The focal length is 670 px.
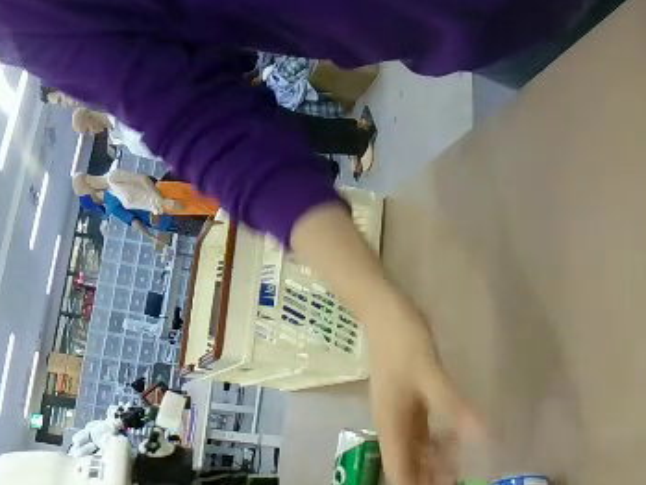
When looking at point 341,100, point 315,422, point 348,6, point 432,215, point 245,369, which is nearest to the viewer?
point 348,6

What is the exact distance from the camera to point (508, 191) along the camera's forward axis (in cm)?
61.0

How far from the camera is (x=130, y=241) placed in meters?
5.246

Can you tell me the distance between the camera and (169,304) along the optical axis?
524.1 cm

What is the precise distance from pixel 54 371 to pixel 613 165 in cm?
518.7

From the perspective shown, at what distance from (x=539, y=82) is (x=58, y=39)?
16.92 inches

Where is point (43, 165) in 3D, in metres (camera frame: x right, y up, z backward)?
(-2.341, 0.681, -5.261)

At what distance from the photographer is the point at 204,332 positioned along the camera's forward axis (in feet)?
3.661

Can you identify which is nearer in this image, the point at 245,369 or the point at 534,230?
the point at 534,230

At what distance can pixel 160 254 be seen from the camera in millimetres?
5287

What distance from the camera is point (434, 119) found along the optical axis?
2703 mm

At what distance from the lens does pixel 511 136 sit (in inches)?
24.32

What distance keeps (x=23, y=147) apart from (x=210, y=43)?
5.266 metres

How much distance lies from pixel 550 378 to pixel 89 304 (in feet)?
16.634

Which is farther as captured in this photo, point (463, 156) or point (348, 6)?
point (463, 156)

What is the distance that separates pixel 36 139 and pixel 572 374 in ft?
18.242

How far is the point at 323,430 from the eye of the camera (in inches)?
37.90

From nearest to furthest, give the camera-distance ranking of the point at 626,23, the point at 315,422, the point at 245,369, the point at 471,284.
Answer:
the point at 626,23
the point at 471,284
the point at 245,369
the point at 315,422

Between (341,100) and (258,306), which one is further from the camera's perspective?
(341,100)

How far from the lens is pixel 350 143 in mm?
3340

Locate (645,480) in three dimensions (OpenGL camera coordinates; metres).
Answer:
(0.211, -0.145, -0.374)

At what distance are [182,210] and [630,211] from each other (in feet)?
13.708

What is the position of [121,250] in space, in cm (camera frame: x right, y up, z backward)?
(-162.8, -5.7, -521.7)
